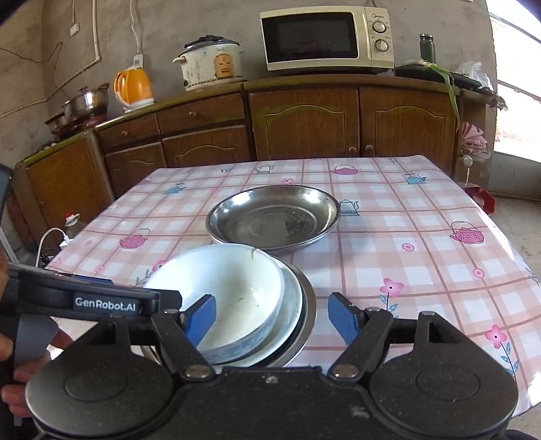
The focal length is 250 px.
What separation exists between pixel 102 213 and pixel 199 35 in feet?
3.27

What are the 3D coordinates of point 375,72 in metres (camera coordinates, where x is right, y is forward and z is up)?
(0.332, 0.627, 0.525)

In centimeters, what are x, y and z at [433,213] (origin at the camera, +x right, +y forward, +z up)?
(25.5, 33.6, 3.8)

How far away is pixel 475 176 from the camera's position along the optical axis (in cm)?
71.6

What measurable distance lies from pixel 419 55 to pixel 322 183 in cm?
94.9

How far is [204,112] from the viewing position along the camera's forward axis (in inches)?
28.18

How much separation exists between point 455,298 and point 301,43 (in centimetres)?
76.7

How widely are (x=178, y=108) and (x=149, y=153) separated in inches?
8.34

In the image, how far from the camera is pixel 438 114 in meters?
0.56

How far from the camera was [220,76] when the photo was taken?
75.6 centimetres

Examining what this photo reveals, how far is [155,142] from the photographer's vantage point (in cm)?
79.7

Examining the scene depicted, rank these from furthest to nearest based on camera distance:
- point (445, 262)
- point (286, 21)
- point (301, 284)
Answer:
point (286, 21)
point (445, 262)
point (301, 284)

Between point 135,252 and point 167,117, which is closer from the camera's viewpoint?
point 135,252

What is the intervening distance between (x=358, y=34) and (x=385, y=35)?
8.4 cm

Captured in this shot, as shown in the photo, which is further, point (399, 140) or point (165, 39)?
point (165, 39)

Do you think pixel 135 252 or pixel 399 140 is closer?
pixel 135 252

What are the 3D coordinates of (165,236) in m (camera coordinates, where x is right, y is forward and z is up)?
(-0.171, 0.381, 0.002)

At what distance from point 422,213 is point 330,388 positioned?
0.38m

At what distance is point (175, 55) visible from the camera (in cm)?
94.6

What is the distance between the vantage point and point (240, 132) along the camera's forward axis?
0.74 m

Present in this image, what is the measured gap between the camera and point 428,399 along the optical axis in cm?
3.9

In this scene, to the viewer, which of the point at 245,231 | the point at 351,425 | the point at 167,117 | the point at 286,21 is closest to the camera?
the point at 351,425

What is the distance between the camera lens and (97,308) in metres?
0.09
